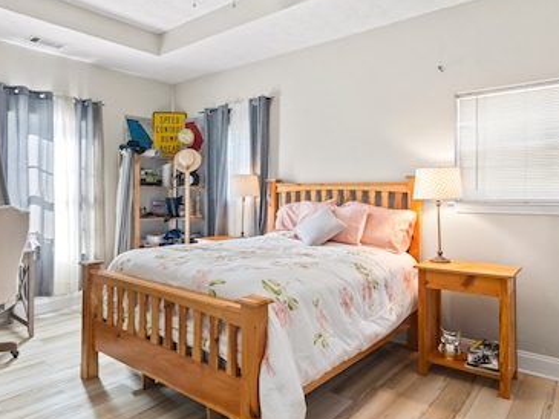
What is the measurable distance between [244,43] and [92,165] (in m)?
2.06

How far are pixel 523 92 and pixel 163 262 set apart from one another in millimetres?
2674

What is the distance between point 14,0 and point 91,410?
2.99m

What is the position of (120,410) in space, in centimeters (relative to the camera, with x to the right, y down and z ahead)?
(-89, 111, 228)

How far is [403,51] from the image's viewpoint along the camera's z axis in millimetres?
3500

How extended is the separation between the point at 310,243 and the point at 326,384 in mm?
1011

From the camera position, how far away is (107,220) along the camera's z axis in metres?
4.58

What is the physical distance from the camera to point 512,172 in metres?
3.10

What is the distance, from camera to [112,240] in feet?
15.2

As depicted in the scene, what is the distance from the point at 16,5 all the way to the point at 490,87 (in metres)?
3.60

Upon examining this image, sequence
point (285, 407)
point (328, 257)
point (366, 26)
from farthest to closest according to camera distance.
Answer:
point (366, 26) > point (328, 257) > point (285, 407)

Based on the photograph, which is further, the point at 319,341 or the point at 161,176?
the point at 161,176

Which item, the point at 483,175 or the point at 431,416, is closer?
the point at 431,416

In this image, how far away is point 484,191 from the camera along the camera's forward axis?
3202 millimetres

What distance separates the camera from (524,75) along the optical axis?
9.84 ft

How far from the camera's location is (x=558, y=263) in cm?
294

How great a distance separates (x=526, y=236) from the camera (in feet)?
9.97

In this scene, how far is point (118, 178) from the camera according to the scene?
4590 millimetres

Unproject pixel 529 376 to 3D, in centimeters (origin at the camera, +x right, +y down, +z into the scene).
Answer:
(161, 109, 298)

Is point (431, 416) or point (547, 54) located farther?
point (547, 54)

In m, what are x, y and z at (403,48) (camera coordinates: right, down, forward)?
(1.00, -1.34, 3.50)

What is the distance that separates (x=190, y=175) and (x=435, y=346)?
315cm

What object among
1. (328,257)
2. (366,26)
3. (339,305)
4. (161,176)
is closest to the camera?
(339,305)
